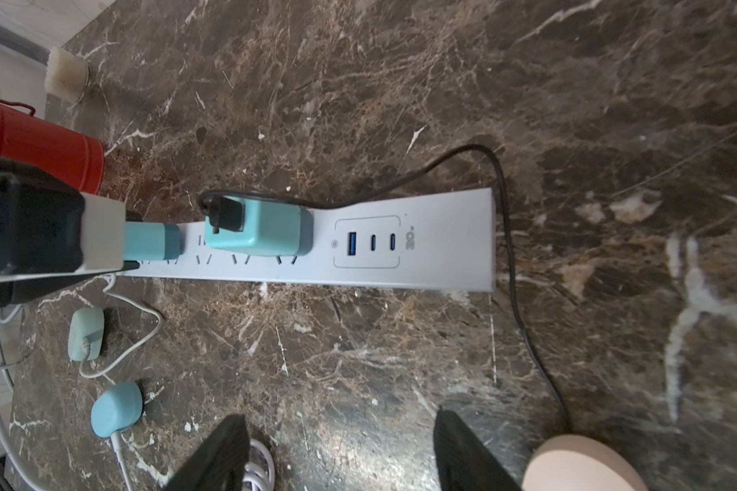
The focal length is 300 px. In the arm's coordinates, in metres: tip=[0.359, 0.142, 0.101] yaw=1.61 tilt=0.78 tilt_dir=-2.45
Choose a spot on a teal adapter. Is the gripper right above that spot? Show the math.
Teal adapter: at (276, 230)
Where the gripper would land: (422, 371)
Gap right in the image: about -0.053 m
Gap up in the image: about 0.070 m
Image right, in the arm's axes = (cos(yaw), sin(yaw)) = (cos(1.61), sin(1.61)) = (-0.039, 0.999)
Image up, in the arm's axes = (-sin(yaw), cos(yaw)) = (-0.999, -0.039)
Move = gap right * image right + gap up * image up = -0.053 * (-0.039, 0.999) + 0.070 * (-0.999, -0.039) = (-0.068, -0.056) m
Target = tip + move = (0.359, 0.142) + (-0.068, -0.056) = (0.291, 0.086) m
Distance to move = sqrt((-0.068)^2 + (-0.056)^2) = 0.088 m
Lined up (within 0.02 m)? 0.088 >= 0.02, so no
